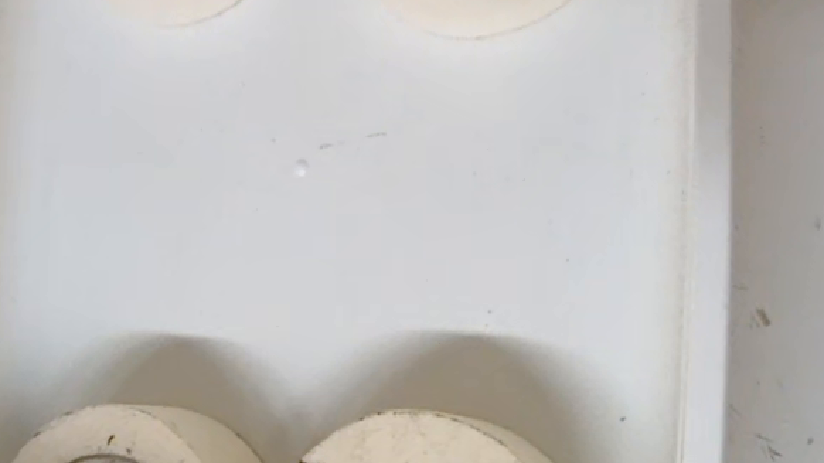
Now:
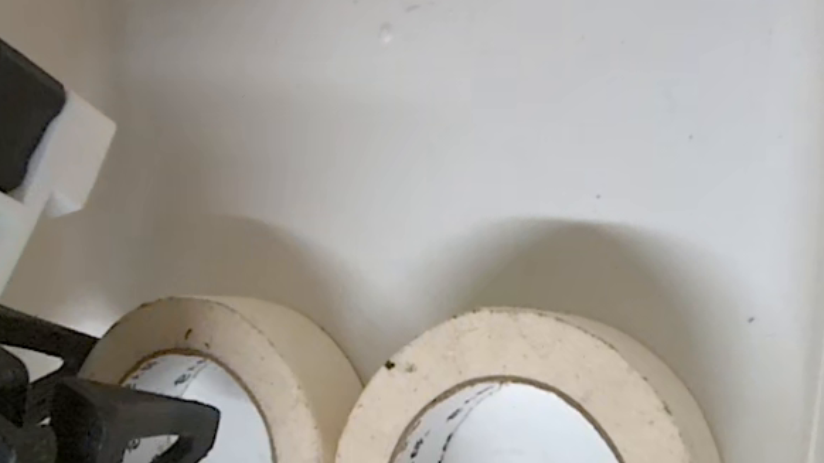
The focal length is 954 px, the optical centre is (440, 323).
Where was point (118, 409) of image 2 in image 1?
moved
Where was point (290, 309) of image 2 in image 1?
[209, 417]
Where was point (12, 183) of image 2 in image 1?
moved
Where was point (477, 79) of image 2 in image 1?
[382, 209]
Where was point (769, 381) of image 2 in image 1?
out of view
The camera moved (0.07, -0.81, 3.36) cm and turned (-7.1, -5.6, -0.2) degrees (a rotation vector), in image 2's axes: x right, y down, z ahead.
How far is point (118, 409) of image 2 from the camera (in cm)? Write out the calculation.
Match in image 1: it moved, so can't triangulate
Depth ≈ 28.0 cm
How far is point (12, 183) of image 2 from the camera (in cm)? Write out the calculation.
Match in image 1: it moved, so can't triangulate
Depth ≈ 24.7 cm
